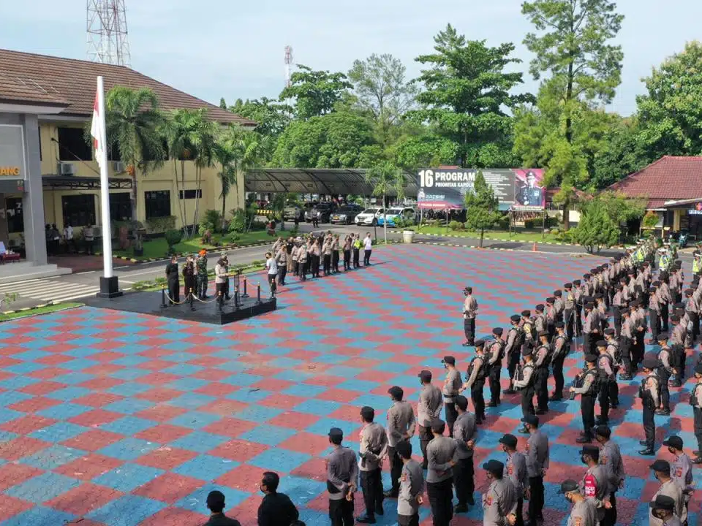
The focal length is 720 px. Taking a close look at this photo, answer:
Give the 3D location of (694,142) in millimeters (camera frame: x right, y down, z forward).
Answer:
(21973, -7700, 45062)

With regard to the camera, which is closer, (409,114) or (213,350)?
(213,350)

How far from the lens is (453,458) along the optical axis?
26.4 ft

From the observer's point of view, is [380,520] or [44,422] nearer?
[380,520]

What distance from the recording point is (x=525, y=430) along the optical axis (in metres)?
11.4

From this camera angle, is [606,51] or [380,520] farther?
[606,51]

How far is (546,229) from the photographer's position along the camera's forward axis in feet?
145

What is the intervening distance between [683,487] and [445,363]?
13.0ft

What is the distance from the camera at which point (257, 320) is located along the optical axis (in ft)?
64.6

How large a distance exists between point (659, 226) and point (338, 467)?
36.3m

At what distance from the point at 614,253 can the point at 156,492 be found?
96.0 feet

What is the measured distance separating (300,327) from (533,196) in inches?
1004

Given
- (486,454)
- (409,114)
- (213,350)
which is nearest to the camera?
(486,454)

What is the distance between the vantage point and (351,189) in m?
50.9

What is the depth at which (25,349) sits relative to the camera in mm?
16740

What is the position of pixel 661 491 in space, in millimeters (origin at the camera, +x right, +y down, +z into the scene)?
(3106, 2287, 7058)

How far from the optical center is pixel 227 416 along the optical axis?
40.5 feet

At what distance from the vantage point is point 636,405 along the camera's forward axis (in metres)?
12.8

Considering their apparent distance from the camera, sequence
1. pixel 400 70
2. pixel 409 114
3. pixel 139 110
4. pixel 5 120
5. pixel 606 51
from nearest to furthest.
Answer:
pixel 5 120, pixel 139 110, pixel 606 51, pixel 409 114, pixel 400 70

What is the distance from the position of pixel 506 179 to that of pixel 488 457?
107 feet

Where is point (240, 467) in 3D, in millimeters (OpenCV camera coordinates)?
(-1579, 2931, 10300)

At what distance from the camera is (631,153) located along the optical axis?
45.1 meters

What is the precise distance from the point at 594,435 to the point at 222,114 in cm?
3619
